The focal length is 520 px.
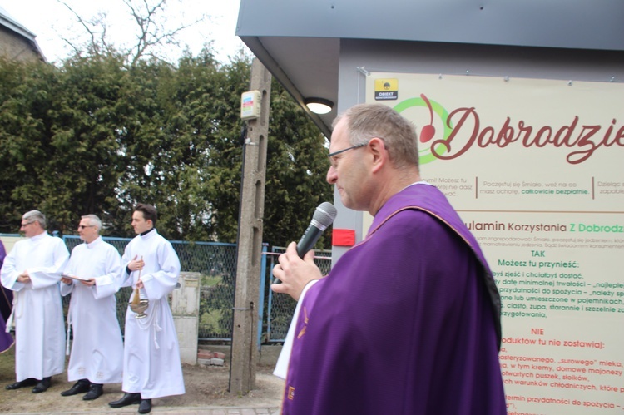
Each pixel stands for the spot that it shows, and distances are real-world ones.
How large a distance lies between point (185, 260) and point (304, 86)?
170 inches

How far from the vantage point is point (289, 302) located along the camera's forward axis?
27.7 feet

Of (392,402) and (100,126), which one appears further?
(100,126)

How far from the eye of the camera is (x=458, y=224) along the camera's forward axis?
1.34m

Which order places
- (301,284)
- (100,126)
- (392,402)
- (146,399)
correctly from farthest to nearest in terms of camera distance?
(100,126), (146,399), (301,284), (392,402)

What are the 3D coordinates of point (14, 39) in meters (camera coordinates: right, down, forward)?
(-8.84, -4.99, 15.52)

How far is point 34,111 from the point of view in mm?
8586

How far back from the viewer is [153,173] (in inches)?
344

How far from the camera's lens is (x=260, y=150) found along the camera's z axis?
6.59 m

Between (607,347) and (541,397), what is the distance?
439 millimetres

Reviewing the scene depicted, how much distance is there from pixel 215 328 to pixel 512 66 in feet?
20.9

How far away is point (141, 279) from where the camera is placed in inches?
223

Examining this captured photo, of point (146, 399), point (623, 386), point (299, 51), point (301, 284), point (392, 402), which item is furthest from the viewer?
point (146, 399)

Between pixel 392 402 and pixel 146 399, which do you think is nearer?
pixel 392 402

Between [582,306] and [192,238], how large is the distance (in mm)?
6553

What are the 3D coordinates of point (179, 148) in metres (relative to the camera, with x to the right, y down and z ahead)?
(-2.19, -0.97, 8.61)

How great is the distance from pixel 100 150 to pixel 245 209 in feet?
11.3

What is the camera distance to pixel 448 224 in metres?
1.29

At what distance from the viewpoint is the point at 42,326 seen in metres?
6.41

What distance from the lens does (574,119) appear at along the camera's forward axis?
2.87 metres

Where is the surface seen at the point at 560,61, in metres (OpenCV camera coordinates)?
(1.42, -0.84, 3.00)

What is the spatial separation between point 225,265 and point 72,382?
2673 mm
